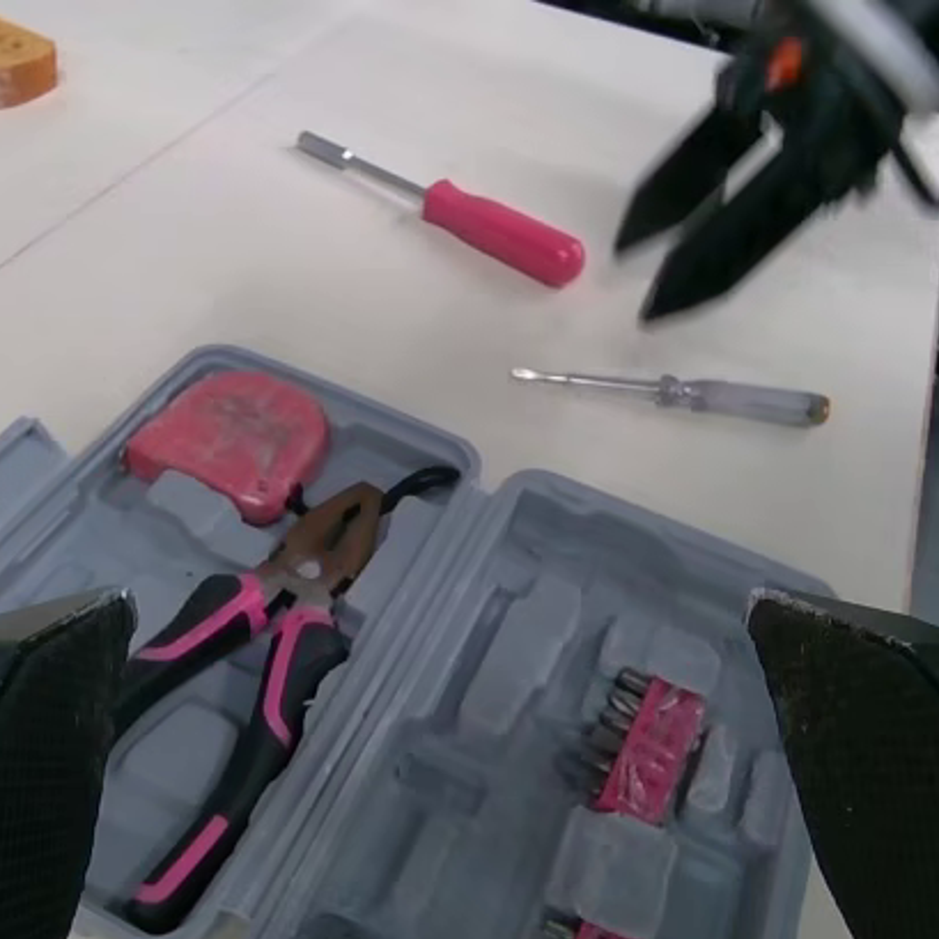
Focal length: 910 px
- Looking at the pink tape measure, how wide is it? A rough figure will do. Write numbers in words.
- six centimetres
